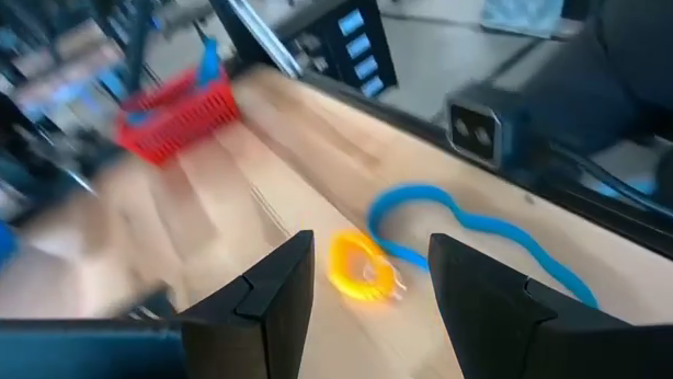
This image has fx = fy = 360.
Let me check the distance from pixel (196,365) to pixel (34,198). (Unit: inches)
It comes to 23.5in.
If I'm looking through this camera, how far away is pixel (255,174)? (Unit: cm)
Estimated at 35.8cm.
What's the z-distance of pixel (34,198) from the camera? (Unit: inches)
About 19.0in.
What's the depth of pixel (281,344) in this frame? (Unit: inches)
I'd estimate 2.7in.
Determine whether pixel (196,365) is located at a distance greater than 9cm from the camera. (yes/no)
no
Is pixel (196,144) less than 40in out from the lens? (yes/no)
yes
